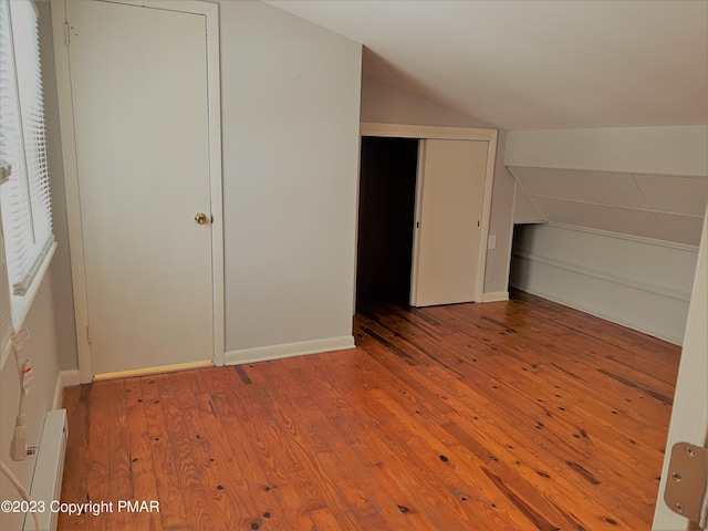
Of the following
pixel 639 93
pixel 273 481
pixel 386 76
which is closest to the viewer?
pixel 273 481

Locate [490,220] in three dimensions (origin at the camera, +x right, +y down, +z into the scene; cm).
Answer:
(126, -41, 497)

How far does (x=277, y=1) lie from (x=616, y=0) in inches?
74.1

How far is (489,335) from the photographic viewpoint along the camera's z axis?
4.21 m

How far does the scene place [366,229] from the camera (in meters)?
5.35

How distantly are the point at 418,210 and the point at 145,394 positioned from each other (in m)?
2.70

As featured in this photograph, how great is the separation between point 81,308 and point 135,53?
1.47 meters

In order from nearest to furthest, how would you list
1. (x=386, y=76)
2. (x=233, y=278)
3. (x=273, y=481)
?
(x=273, y=481) < (x=233, y=278) < (x=386, y=76)

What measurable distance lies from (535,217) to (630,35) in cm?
294

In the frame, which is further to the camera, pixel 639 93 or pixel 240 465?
pixel 639 93

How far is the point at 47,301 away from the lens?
2.71 meters

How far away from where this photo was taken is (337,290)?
377 centimetres

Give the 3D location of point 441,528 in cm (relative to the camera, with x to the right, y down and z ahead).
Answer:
(33, 100, 205)

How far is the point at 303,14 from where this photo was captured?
128 inches

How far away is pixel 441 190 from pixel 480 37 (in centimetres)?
200

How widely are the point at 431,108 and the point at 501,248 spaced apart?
4.91ft

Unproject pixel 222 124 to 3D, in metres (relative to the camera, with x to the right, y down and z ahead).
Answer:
(-0.78, -0.84, 3.20)

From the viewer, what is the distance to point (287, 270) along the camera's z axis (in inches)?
141

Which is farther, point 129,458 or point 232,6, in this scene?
point 232,6

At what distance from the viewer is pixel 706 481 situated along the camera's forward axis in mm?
622

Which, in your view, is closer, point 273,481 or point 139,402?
point 273,481

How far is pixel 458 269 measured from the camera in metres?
4.97

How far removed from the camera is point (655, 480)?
7.83 ft
